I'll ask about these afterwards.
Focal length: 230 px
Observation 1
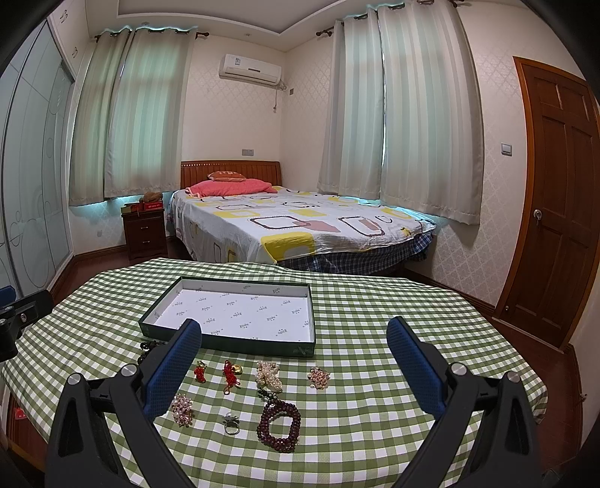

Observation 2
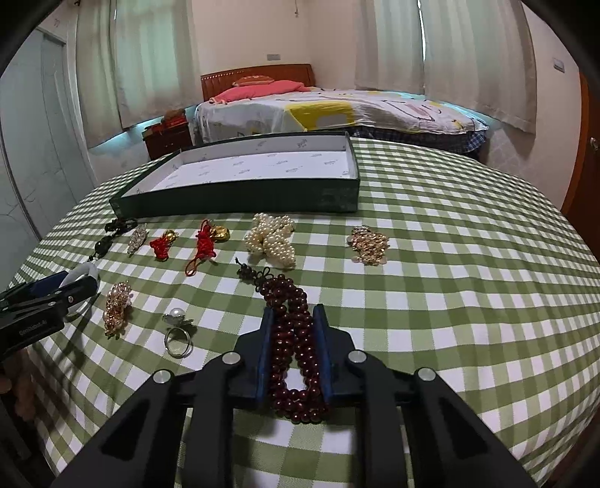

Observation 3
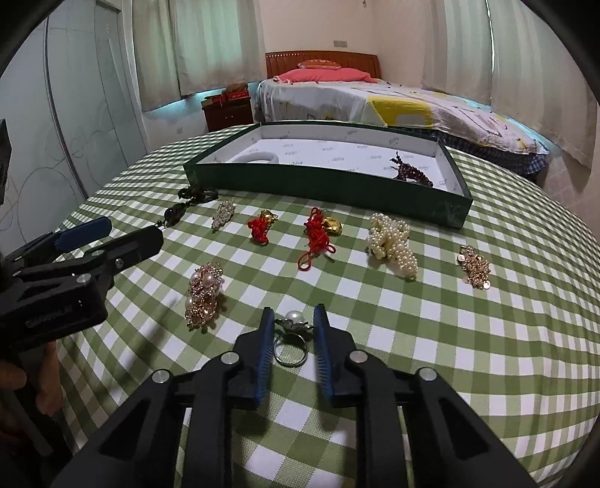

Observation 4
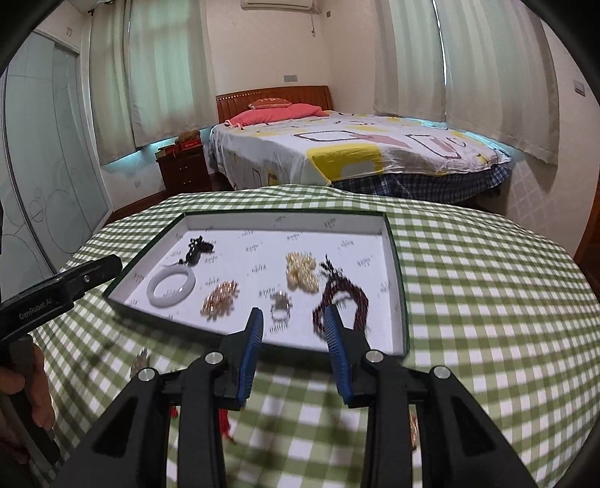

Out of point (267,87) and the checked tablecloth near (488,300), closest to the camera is the checked tablecloth near (488,300).
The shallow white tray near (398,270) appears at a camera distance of twenty centimetres.
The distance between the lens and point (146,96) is one hundred forty-eight centimetres.
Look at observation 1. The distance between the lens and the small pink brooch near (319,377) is thirty-two centimetres.
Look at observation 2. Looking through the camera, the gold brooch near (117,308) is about thirteen centimetres away.
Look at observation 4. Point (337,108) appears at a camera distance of two hundred thirty-two centimetres.
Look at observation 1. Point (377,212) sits one hundred fifty-two centimetres from the camera.
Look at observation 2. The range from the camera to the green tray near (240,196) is twenty-two centimetres.
